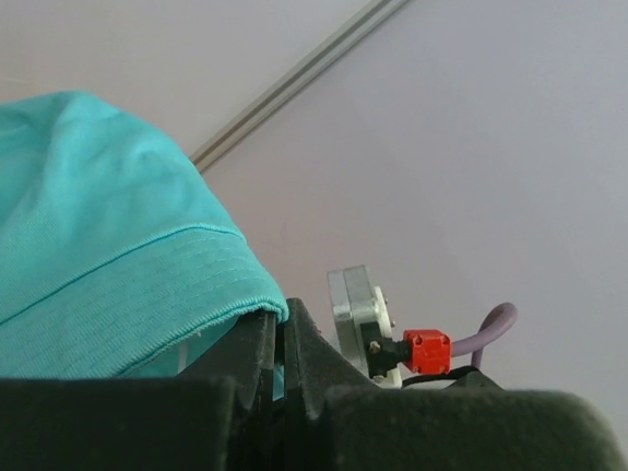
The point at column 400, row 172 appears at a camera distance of 72 cm.
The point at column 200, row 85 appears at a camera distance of 64 cm.
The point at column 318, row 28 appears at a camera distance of 68 cm.
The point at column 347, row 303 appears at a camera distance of 23 cm.
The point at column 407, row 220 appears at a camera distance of 73 cm.
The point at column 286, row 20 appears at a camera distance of 61 cm.
